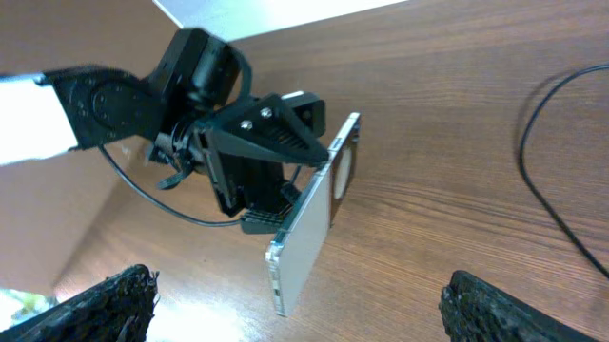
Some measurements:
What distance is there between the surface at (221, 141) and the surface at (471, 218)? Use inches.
11.2
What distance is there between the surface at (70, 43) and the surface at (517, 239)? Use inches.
38.7
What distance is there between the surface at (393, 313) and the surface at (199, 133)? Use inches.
10.9
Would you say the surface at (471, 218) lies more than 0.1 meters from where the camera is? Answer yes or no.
yes
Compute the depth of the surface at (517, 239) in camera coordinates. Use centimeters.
31.0
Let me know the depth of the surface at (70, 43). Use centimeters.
75.4
